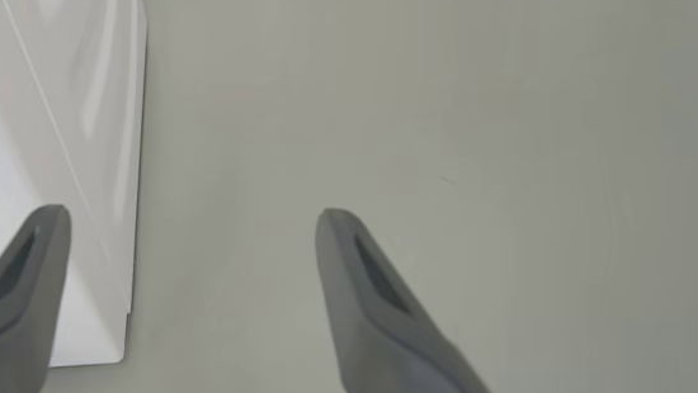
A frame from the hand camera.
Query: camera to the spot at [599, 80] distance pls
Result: approx. 0.62 m
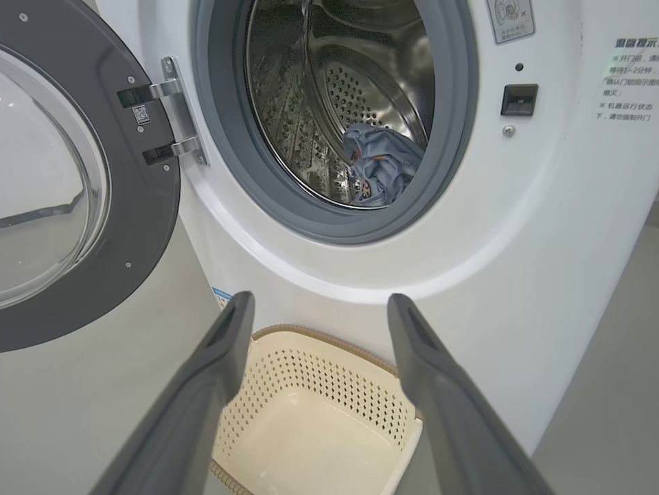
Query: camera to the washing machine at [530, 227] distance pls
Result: approx. 0.27 m
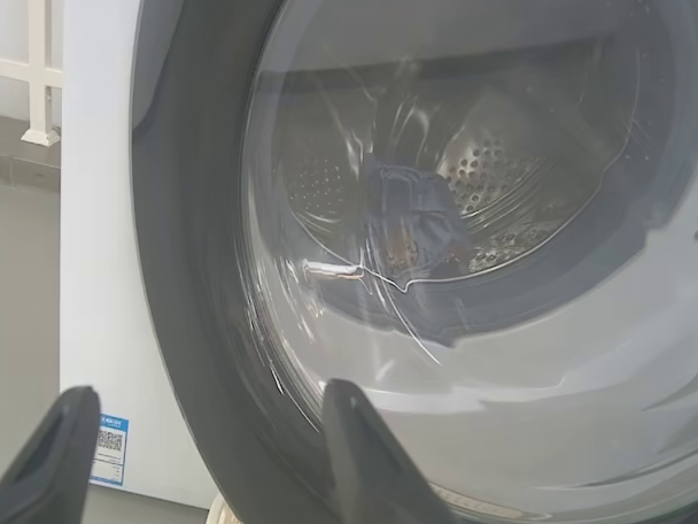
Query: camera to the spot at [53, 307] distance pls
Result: approx. 0.81 m
